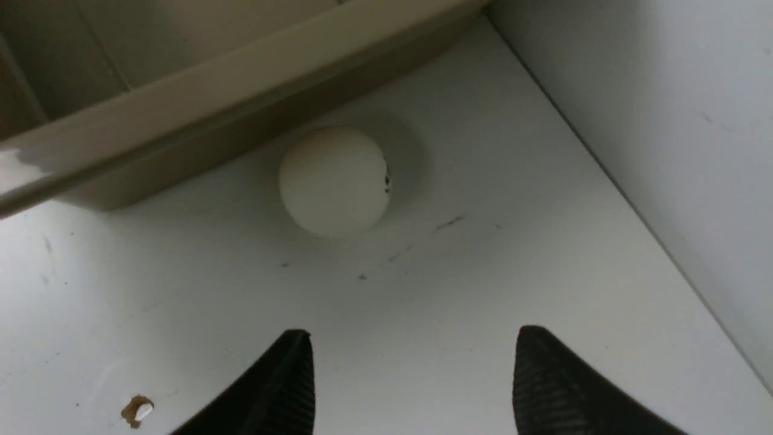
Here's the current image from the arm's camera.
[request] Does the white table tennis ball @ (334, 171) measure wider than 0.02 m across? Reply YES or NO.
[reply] YES.
